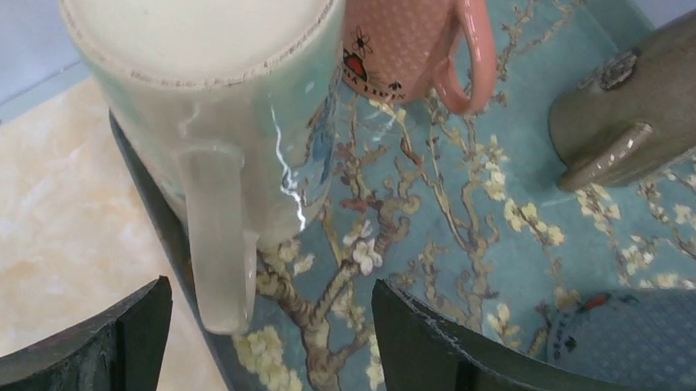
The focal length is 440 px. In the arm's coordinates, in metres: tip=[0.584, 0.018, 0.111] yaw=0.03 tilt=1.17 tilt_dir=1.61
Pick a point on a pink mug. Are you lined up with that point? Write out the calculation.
Pink mug: pixel (406, 35)
Spot straight below the gripper: (277, 314)
Gap right in the image ≈ 0.062 m
Gap up in the image ≈ 0.124 m
Image right, in the arm's axes = (cos(yaw), sin(yaw)) = (cos(0.03), sin(0.03)) = (1.000, 0.030)
Image up, in the arm's axes = (-sin(yaw), cos(yaw)) = (-0.030, 1.000)
Move = gap right × image right + gap up × image up = 0.062 × (1.000, 0.030) + 0.124 × (-0.030, 1.000) = (0.058, 0.126) m
New position = tip + move = (0.584, 0.018) + (0.058, 0.126) = (0.642, 0.144) m
Distance to move = √(0.058² + 0.126²) = 0.139 m
Lined up (within 0.02 m)? 0.139 ≥ 0.02, so no
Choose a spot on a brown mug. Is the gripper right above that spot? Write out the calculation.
Brown mug: pixel (633, 116)
Spot straight below the gripper: (277, 314)
Gap right in the image ≈ 0.168 m
Gap up in the image ≈ 0.086 m
Image right, in the arm's axes = (cos(yaw), sin(yaw)) = (cos(0.03), sin(0.03)) = (1.000, 0.030)
Image up, in the arm's axes = (-sin(yaw), cos(yaw)) = (-0.030, 1.000)
Move = gap right × image right + gap up × image up = 0.168 × (1.000, 0.030) + 0.086 × (-0.030, 1.000) = (0.165, 0.091) m
New position = tip + move = (0.584, 0.018) + (0.165, 0.091) = (0.749, 0.109) m
Distance to move = √(0.165² + 0.091²) = 0.188 m
Lined up (within 0.02 m)? 0.188 ≥ 0.02, so no
